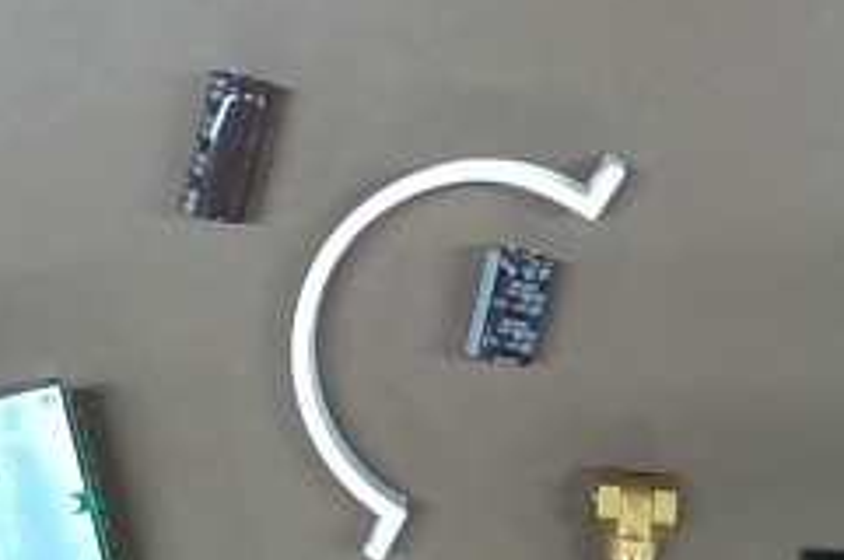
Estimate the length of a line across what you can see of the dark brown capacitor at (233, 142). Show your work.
Real size ~ 6.2 cm
Edges: (214, 221), (249, 79)
Size in the image = sqrt((249 - 214)**2 + (221 - 79)**2) = 146 px
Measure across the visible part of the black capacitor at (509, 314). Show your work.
Real size ~ 4.9 cm
Edges: (498, 361), (525, 249)
Size in the image = sqrt((525 - 498)**2 + (361 - 249)**2) = 115 px
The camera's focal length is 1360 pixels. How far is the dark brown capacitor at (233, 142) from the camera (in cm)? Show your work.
Depth = focal length * real size / size in the image = 1360 * 6.2 / 146 = 57.8 cm
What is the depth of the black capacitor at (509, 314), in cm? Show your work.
Depth = focal length * real size / size in the image = 1360 * 4.9 / 115 = 57.9 cm
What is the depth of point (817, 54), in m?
0.597
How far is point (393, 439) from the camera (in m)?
0.598
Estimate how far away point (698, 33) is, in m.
0.598
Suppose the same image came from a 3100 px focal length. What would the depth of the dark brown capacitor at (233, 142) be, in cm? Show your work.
Depth = focal length * real size / size in the image = 3100 * 6.2 / 146 = 131.6 cm
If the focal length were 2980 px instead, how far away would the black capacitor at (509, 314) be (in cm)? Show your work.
Depth = focal length * real size / size in the image = 2980 * 4.9 / 115 = 127.0 cm
